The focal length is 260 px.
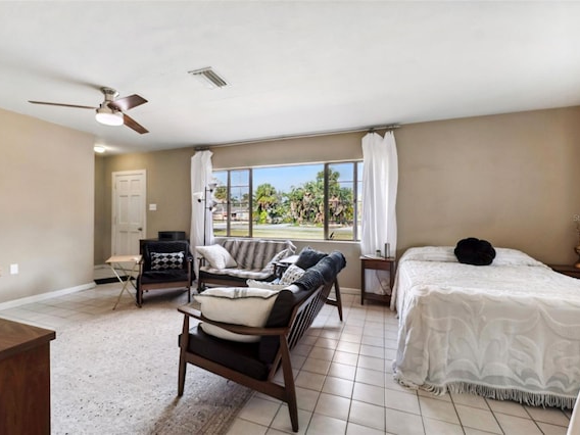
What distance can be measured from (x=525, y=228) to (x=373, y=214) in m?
1.91

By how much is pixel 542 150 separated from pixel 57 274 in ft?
23.4

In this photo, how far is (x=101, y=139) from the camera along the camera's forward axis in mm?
4733

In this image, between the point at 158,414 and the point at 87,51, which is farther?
the point at 87,51

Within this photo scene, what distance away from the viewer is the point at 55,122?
3921mm

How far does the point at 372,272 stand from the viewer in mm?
4065

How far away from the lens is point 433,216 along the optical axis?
392 centimetres

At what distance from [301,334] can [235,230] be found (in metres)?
3.43

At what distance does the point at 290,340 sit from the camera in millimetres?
1793

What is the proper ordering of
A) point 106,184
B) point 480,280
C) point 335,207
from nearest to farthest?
1. point 480,280
2. point 335,207
3. point 106,184

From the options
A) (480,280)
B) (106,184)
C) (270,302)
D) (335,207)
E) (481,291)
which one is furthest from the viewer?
(106,184)

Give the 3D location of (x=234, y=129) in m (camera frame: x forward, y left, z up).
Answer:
(4.21, 0.90, 1.41)

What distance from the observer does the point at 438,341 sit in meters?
2.01

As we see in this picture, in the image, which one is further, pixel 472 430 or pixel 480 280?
pixel 480 280

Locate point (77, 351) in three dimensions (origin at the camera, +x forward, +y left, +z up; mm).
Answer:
(2393, 1977, -1244)

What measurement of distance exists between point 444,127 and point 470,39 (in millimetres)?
1964

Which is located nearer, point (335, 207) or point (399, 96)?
point (399, 96)

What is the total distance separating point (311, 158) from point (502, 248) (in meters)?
2.98

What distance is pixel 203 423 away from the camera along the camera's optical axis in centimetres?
162

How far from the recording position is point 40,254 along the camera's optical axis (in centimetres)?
382

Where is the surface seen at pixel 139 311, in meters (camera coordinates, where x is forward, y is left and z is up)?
(3.43, 1.99, -1.24)

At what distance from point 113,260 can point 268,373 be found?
121 inches

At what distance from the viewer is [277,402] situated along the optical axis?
1.83m
